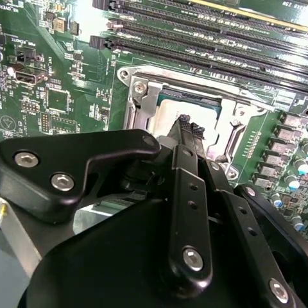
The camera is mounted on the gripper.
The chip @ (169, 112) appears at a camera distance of 17 cm.
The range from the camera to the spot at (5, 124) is 20 cm.
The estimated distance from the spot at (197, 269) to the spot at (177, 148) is 7 cm.
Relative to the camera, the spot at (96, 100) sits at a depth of 18 cm.
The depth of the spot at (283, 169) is 19 cm.
